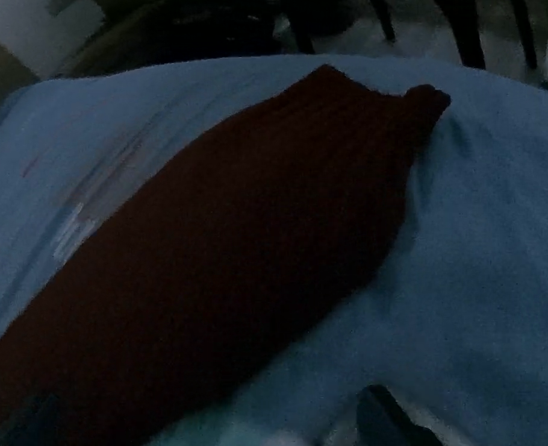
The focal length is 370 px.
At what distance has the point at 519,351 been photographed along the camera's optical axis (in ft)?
0.26

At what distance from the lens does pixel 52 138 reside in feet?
1.23

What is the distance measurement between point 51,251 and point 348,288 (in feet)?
0.65

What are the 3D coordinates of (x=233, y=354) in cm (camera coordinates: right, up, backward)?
(-1.2, -4.2, -11.5)

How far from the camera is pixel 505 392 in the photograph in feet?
0.25

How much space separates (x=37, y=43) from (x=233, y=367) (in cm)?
196.1

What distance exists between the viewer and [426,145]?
13.6 cm

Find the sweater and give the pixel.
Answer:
(199,256)

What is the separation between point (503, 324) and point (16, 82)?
1892 mm

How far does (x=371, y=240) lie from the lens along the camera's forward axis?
122mm

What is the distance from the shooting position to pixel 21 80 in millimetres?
1359

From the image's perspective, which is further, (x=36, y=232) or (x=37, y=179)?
(x=37, y=179)

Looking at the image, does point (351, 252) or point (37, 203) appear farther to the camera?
point (37, 203)

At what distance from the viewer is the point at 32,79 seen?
55.00 inches

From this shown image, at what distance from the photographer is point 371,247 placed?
0.12 m

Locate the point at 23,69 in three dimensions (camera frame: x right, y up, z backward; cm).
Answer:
(-111.2, 77.2, -134.9)

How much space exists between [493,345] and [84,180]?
10.64 inches

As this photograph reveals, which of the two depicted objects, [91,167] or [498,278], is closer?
[498,278]
